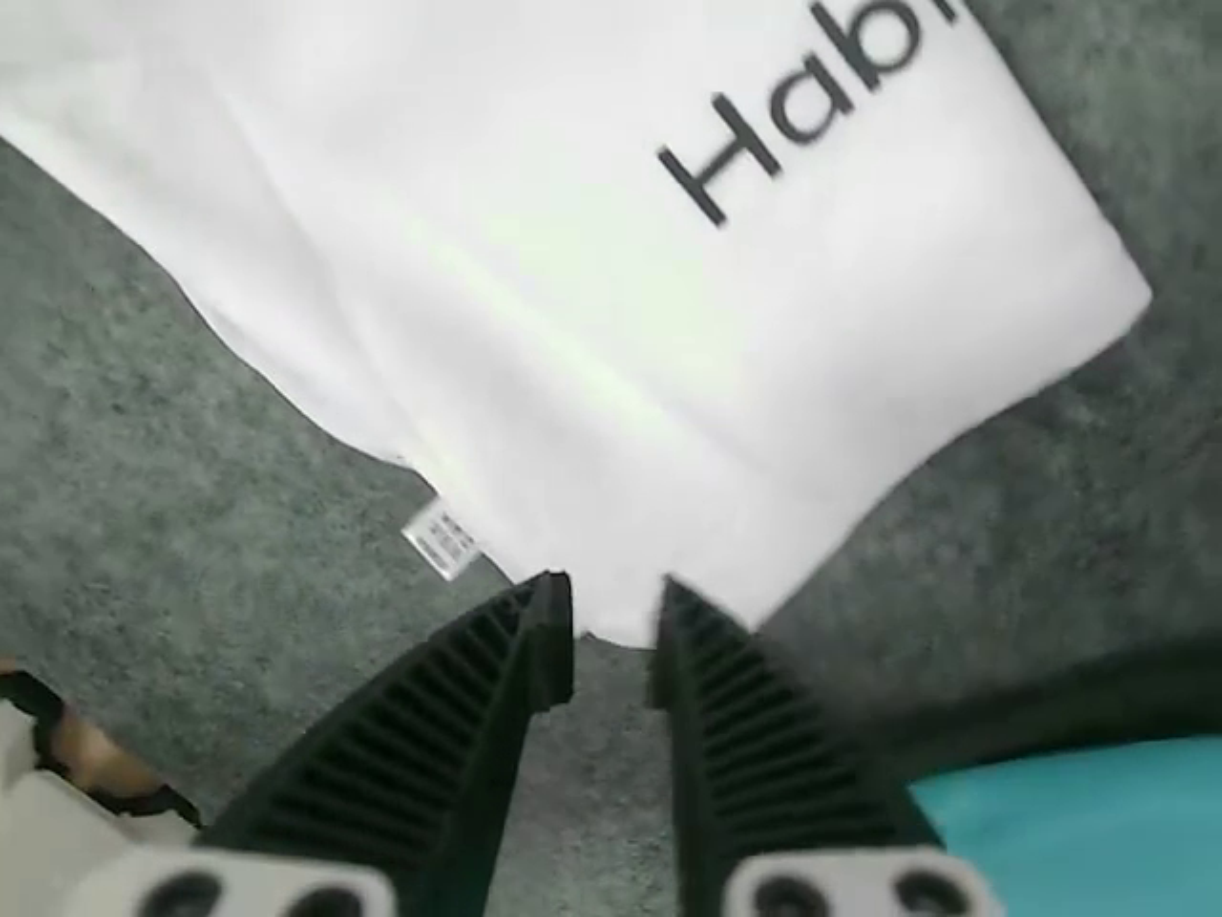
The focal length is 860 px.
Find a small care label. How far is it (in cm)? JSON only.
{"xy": [443, 541], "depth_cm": 21.4}
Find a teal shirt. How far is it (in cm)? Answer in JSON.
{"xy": [1089, 824], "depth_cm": 20.2}
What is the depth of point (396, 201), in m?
0.176
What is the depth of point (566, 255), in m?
0.180
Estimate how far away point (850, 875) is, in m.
0.072
